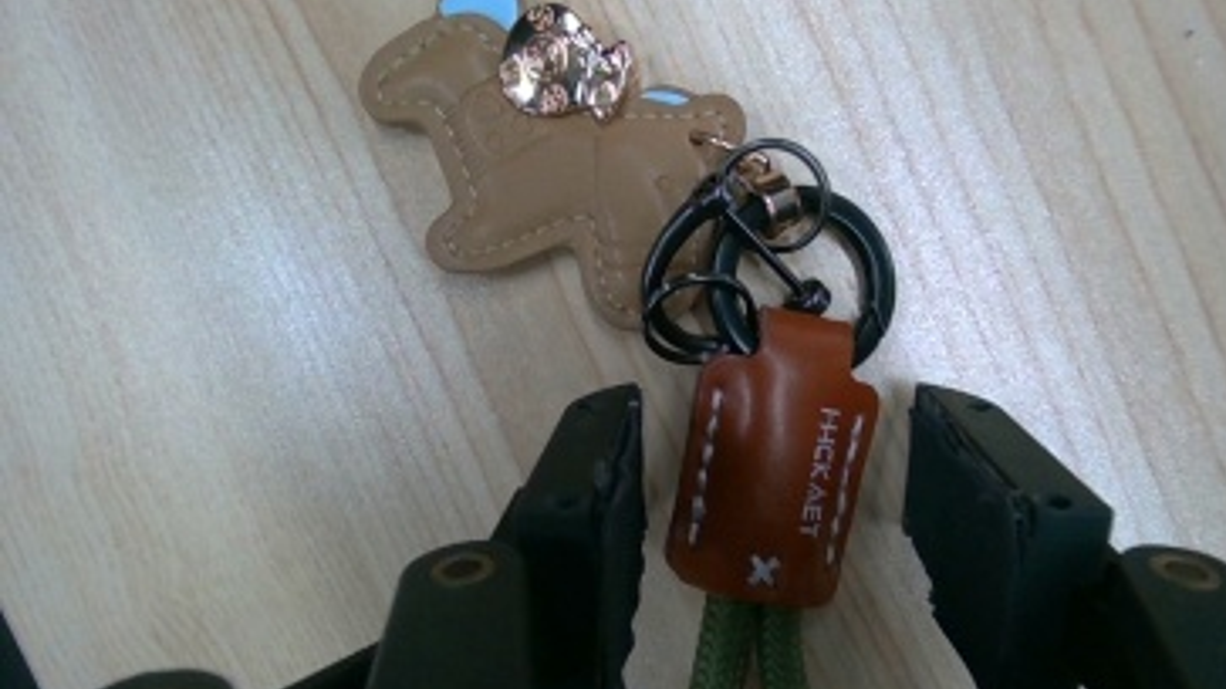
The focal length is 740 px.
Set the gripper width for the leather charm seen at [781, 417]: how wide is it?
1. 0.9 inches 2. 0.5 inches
1
